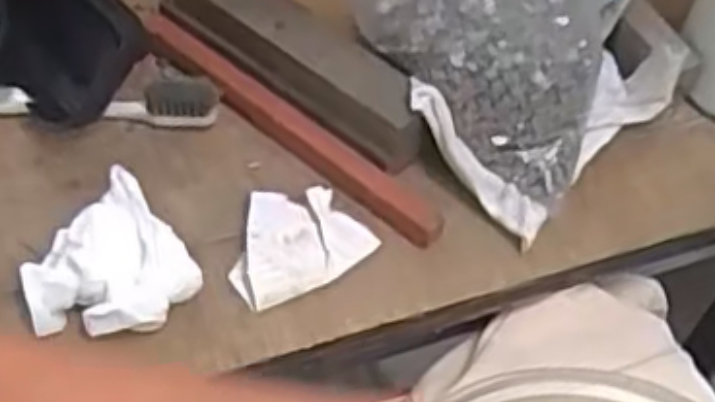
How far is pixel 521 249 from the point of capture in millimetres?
416

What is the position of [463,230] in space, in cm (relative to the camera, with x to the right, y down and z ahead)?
(4.0, 1.1, 42.2)

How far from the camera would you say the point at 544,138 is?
426mm

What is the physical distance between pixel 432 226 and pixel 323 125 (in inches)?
2.29

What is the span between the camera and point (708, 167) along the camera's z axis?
18.10 inches

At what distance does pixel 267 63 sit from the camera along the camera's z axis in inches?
17.25

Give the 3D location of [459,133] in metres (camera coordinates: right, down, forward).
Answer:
(0.039, -0.026, 0.426)

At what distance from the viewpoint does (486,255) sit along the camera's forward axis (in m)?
0.414

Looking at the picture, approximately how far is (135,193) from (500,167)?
5.53 inches

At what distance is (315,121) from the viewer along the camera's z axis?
428 mm

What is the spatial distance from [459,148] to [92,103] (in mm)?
138

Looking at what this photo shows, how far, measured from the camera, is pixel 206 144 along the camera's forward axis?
0.435m

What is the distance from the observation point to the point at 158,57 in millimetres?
454

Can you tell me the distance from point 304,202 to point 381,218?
29 millimetres

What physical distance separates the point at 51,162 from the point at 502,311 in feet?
0.574

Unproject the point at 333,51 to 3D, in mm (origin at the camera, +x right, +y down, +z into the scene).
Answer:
(-9, -57, 429)

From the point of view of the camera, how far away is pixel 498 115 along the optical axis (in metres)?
0.416
